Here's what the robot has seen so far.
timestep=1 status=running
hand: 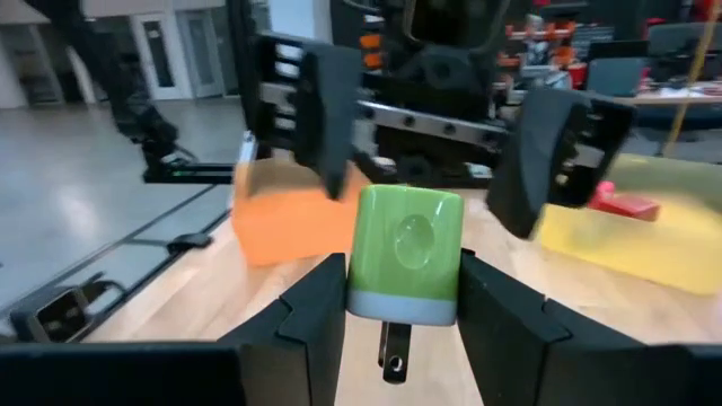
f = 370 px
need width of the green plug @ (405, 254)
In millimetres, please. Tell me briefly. Close to 29 millimetres.
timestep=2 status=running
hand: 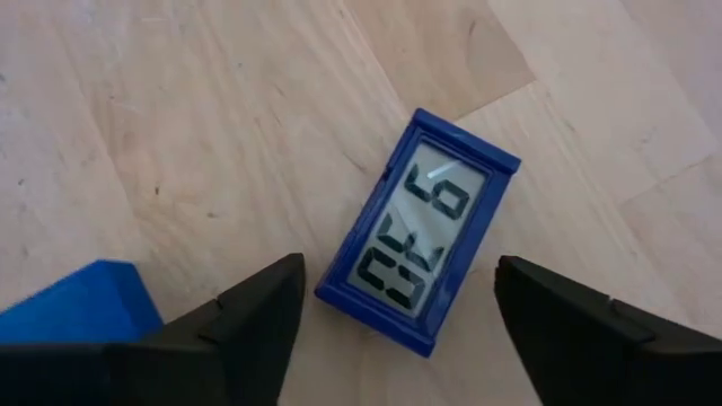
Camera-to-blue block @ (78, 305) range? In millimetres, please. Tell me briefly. The depth is 93 millimetres.
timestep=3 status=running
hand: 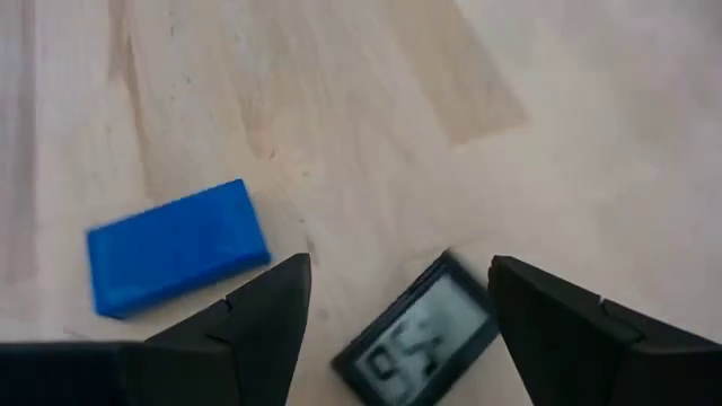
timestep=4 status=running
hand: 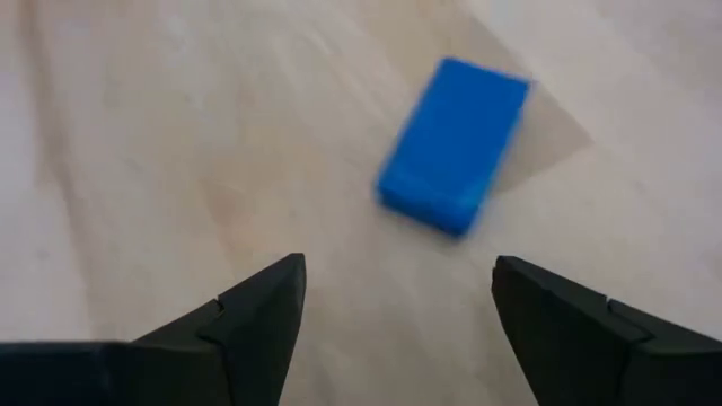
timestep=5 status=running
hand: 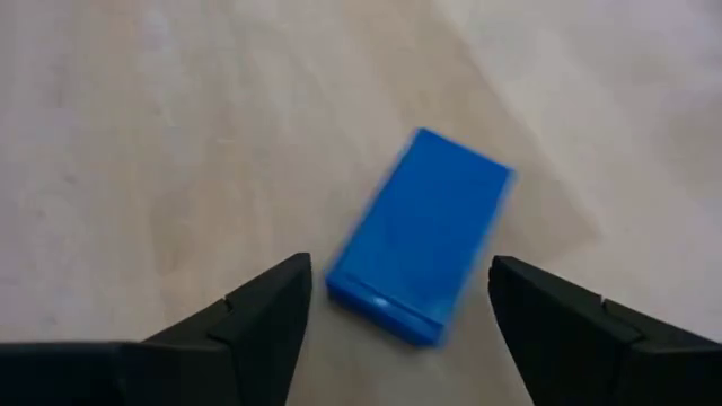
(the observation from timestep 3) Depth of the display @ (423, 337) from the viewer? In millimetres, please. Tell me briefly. Roughly 132 millimetres from the viewpoint.
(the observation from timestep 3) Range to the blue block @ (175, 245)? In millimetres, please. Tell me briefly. The depth is 136 millimetres.
